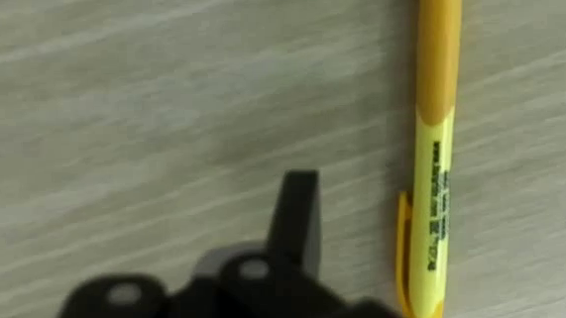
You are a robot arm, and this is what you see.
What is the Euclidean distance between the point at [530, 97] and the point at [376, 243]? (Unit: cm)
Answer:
6.1 centimeters
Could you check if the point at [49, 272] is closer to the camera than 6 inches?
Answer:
no
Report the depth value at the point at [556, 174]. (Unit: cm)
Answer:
20.0 centimeters
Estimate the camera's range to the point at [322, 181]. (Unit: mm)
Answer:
201 millimeters
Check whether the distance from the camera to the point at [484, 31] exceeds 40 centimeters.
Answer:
no
